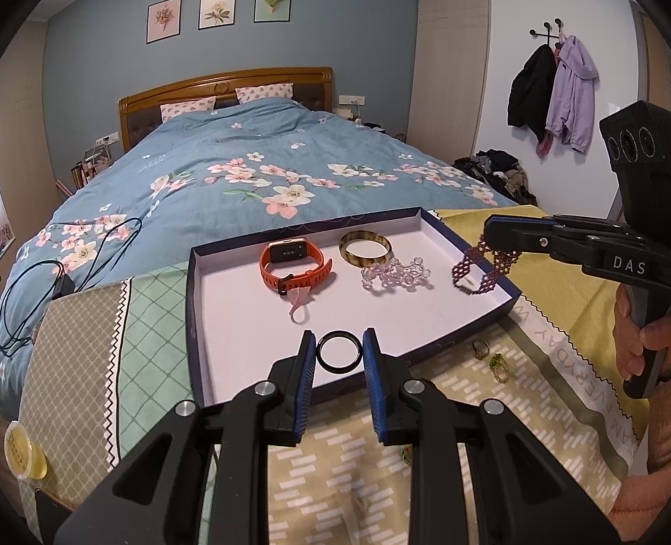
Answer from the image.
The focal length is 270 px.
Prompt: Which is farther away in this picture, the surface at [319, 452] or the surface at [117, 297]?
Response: surface at [117, 297]

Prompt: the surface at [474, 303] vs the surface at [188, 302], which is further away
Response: surface at [474, 303]

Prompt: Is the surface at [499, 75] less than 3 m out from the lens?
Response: yes

